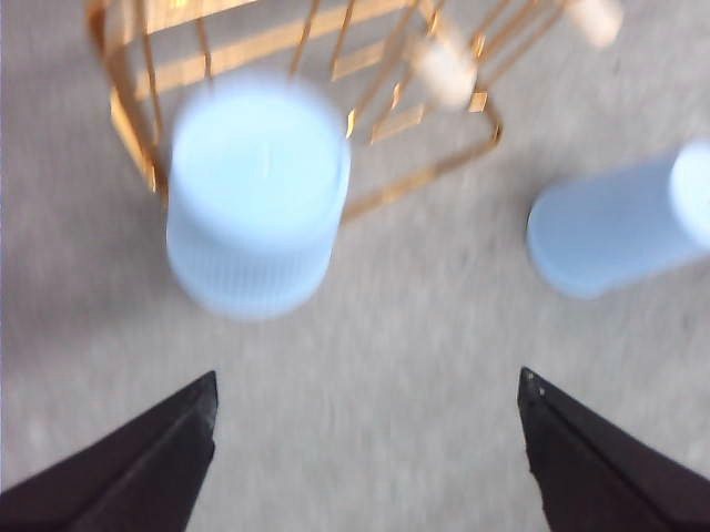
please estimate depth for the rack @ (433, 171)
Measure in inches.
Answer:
13.8 inches
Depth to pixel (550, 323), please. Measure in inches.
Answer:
13.9 inches
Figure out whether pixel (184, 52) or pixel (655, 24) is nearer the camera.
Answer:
pixel (184, 52)
